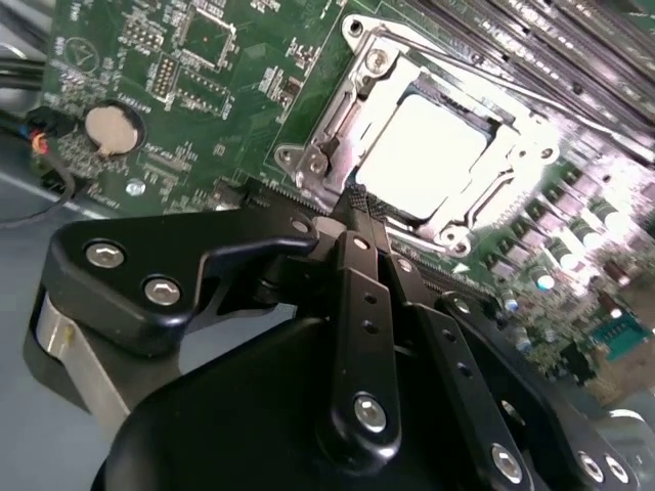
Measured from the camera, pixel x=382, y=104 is 15 centimeters away.
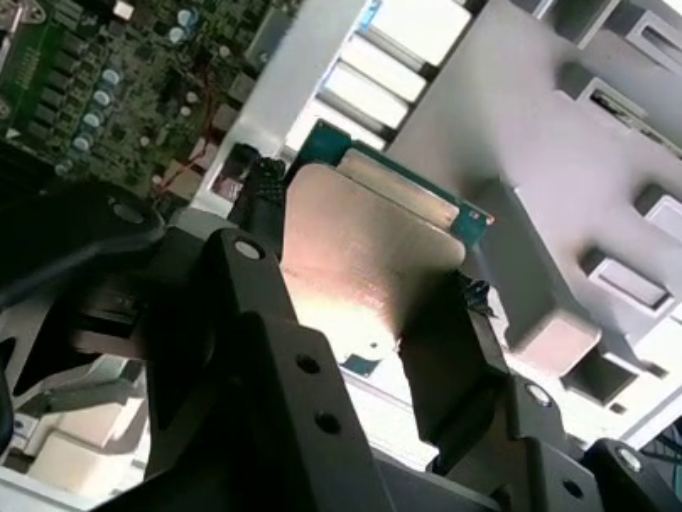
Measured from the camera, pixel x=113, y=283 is 10 centimeters away.
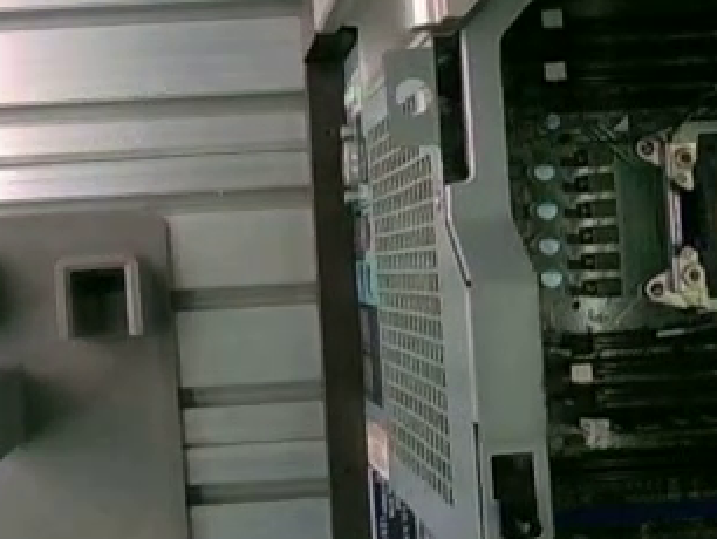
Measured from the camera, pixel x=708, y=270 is 39 centimeters away.
